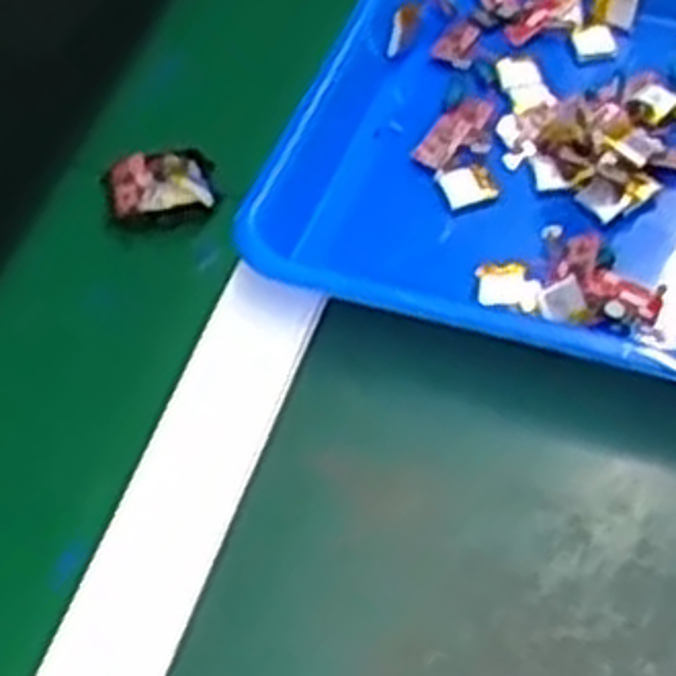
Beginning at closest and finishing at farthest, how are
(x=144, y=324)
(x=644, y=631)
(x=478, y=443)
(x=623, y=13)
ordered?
(x=644, y=631)
(x=478, y=443)
(x=144, y=324)
(x=623, y=13)

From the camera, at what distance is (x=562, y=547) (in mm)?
507

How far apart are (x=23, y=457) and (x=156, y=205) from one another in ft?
0.43

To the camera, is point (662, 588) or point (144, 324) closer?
point (662, 588)

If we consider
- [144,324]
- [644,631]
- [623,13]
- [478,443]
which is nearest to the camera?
[644,631]

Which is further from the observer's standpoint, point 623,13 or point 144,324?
point 623,13

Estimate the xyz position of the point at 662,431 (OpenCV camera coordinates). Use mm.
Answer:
(122, 35, 532)

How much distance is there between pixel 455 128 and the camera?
0.63m

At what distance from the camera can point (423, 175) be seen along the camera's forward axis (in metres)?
0.62

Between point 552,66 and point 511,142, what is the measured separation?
0.06 metres

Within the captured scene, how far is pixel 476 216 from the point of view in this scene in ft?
1.98

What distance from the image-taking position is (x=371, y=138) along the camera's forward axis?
636 millimetres

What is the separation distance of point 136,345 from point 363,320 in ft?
0.33

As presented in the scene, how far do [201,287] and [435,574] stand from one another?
0.17 metres

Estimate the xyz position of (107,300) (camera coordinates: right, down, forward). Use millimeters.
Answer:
(-94, -15, 600)

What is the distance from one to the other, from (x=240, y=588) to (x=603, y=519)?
133mm

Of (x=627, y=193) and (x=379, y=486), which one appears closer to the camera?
(x=379, y=486)

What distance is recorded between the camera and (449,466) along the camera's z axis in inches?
20.75

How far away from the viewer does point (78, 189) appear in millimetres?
640

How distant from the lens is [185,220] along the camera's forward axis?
61.9 cm

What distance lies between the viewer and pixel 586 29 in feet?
2.21

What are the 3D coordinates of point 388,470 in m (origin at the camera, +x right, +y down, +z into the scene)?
(0.018, 0.048, 0.524)

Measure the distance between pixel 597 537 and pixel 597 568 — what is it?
12mm
